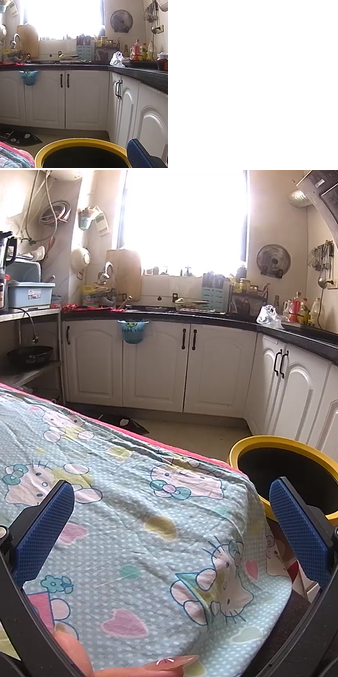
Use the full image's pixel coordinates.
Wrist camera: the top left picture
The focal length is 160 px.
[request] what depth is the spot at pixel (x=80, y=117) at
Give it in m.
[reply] The camera is 1.55 m from the spot at pixel (x=80, y=117).
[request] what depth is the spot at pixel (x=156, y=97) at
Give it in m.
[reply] The camera is 0.47 m from the spot at pixel (x=156, y=97).
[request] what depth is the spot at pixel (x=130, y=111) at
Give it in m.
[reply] The camera is 0.78 m from the spot at pixel (x=130, y=111).
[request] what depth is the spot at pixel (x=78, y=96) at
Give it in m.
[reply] The camera is 1.51 m from the spot at pixel (x=78, y=96).
